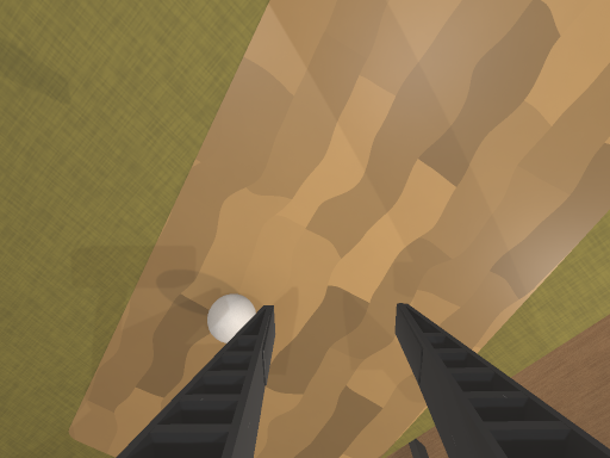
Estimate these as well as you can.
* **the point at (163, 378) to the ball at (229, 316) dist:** 0.140 metres
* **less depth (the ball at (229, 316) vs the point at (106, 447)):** The ball at (229, 316)
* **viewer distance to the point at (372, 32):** 0.226 metres
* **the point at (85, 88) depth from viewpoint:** 0.245 metres
